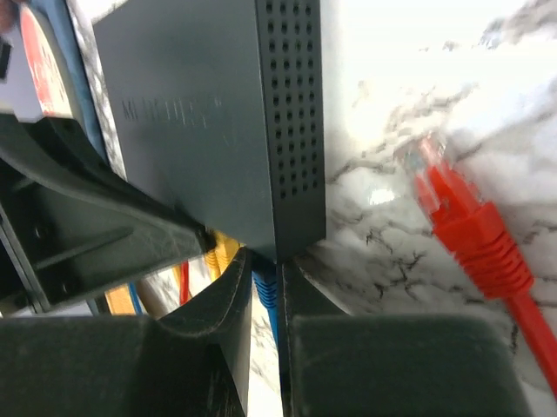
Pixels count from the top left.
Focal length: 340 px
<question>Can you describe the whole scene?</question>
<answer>A black gripper holds a blue cable up against a grey box with small holes in its side. A yellow cable is next to it, and a red cable with a clear tip lies on the marble-patterned surface to the right. Another black, finger-like part reaches in from the left.</answer>
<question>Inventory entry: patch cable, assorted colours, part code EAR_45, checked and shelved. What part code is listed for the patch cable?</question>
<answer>EAR_45</answer>
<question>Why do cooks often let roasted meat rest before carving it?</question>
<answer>Resting helps the meat hold on to its juices when it is cut.</answer>
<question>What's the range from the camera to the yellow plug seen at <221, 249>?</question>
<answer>16.7 centimeters.</answer>
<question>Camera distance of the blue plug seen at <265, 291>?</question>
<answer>Looks like 14.5 centimeters.</answer>
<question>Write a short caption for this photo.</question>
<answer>Robot gripper handling network cables</answer>
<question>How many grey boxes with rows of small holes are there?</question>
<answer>There is one grey box with rows of small holes.</answer>
